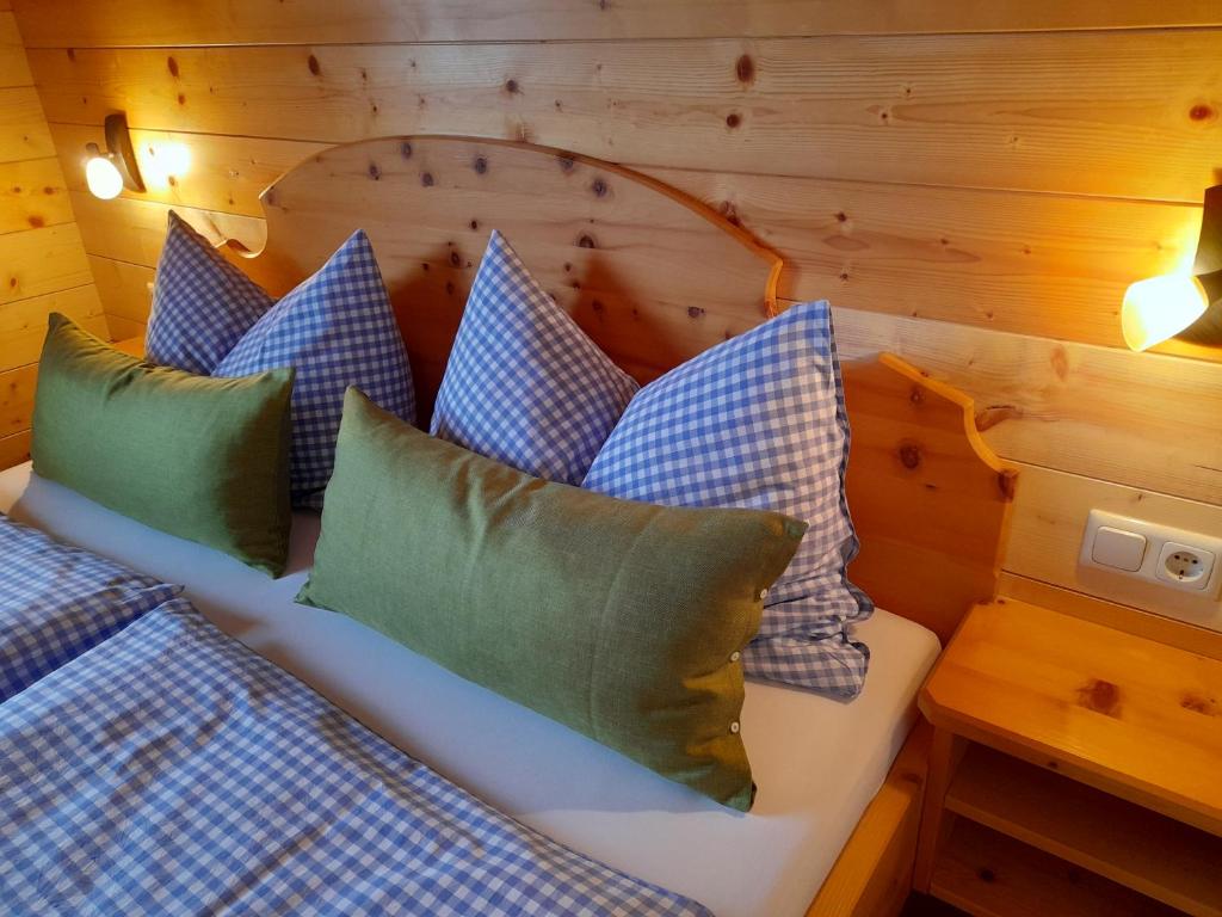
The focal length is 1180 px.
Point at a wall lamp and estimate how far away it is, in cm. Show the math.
Pixel: (112, 161)
Edges: (109, 199), (118, 114)
Apparent span = sqrt((118 - 109)^2 + (199 - 114)^2) = 85 px
Actual span ≈ 20.7 cm
Depth = focal length * actual span / apparent span = 1180 * 20.7 / 85 = 287.4 cm
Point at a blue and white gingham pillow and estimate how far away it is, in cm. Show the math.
Pixel: (759, 463)
Edges: (711, 350), (840, 695)
Apparent span = sqrt((840 - 711)^2 + (695 - 350)^2) = 368 px
Actual span ≈ 51.8 cm
Depth = focal length * actual span / apparent span = 1180 * 51.8 / 368 = 166.1 cm
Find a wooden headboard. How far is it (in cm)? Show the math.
Pixel: (647, 319)
Edges: (316, 154), (1007, 515)
Apparent span = sqrt((1007 - 316)^2 + (515 - 154)^2) = 780 px
Actual span ≈ 131.3 cm
Depth = focal length * actual span / apparent span = 1180 * 131.3 / 780 = 198.6 cm
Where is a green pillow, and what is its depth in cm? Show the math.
Pixel: (554, 591)
Edges: (326, 492), (741, 675)
Apparent span = sqrt((741 - 326)^2 + (675 - 492)^2) = 454 px
Actual span ≈ 58.9 cm
Depth = focal length * actual span / apparent span = 1180 * 58.9 / 454 = 153.1 cm
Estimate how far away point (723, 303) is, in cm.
189.5
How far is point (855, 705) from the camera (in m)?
1.649
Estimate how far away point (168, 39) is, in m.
2.602
